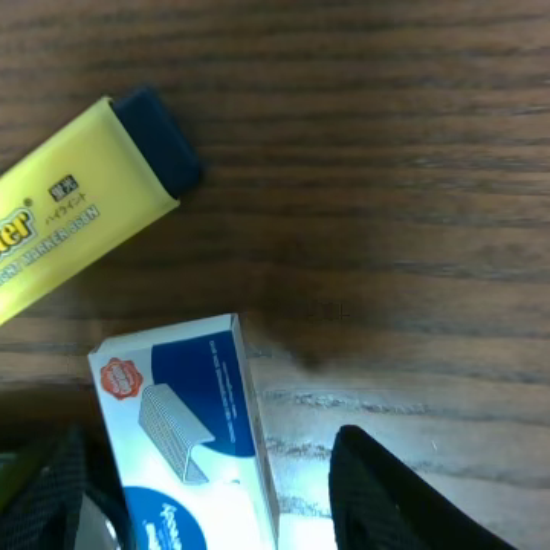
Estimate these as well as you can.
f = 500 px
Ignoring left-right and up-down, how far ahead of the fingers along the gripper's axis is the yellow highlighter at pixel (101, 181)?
It's 0.9 in.
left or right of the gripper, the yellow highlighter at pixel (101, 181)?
Left for the yellow highlighter at pixel (101, 181).
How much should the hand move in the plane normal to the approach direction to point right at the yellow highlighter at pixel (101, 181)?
Move the gripper 0.7 in to the left and 1.8 in up.
